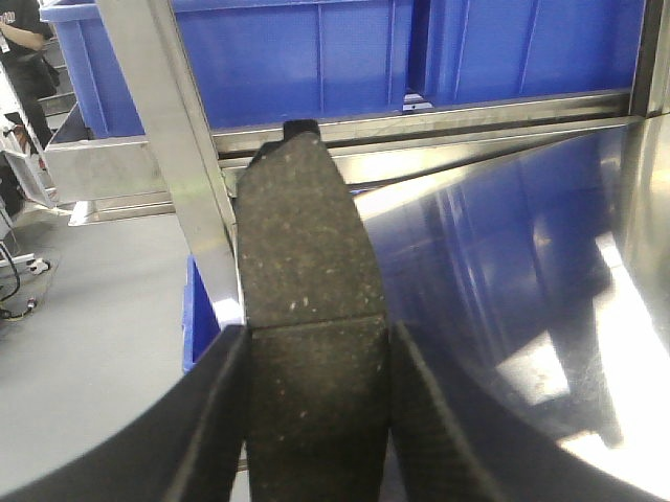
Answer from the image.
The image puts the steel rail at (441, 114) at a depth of 67.4 cm.
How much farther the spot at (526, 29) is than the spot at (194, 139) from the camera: 12.1 cm.
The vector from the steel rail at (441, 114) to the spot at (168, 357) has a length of 128.5 cm.
